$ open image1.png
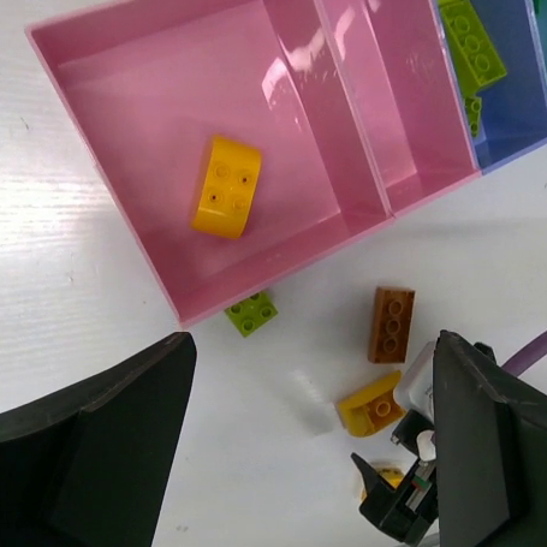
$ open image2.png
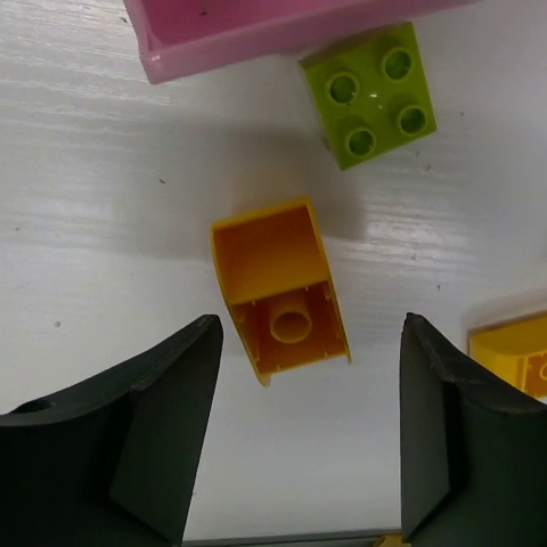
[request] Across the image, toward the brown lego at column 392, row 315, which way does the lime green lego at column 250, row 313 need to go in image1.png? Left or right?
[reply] right
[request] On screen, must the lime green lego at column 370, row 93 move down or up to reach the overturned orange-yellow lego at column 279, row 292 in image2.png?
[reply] down
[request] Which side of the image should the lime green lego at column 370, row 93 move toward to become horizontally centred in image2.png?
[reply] left
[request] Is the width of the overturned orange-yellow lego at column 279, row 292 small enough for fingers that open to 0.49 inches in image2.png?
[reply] no
